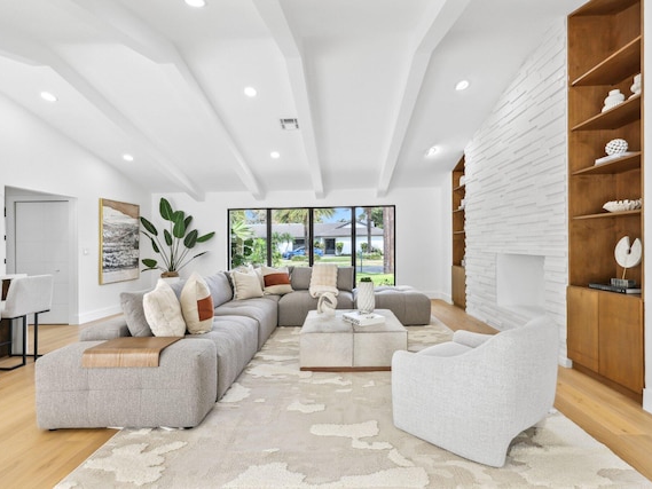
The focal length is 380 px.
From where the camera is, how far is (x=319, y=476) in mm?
1786

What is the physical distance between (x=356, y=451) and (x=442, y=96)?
4.12 m

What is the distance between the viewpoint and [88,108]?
480cm

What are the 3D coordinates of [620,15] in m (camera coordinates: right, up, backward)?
(2.54, 1.98, -3.25)

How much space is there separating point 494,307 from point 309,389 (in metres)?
3.08

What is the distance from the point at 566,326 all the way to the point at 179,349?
326 cm

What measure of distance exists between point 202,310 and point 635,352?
311 cm

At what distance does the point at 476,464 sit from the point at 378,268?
6042 mm

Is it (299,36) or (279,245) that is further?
(279,245)

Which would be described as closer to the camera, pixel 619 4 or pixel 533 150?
pixel 619 4

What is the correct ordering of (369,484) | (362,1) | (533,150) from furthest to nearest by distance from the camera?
(533,150) > (362,1) > (369,484)

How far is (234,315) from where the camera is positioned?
3.79m

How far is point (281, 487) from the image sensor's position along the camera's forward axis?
172 centimetres

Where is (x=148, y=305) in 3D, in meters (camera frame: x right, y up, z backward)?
(-1.22, -0.42, -2.67)

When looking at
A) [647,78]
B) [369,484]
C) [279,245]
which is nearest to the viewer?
[369,484]

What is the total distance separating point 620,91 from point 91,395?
4627mm

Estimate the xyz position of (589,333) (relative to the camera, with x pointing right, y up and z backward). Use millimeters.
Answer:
(2155, -730, -3090)

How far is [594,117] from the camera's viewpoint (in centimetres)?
308

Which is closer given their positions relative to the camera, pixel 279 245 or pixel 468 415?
pixel 468 415

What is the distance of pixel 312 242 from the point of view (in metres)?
7.84

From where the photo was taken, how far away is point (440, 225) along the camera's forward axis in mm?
7547

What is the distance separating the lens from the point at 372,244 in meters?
7.82

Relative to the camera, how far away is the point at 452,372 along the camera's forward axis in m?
1.96
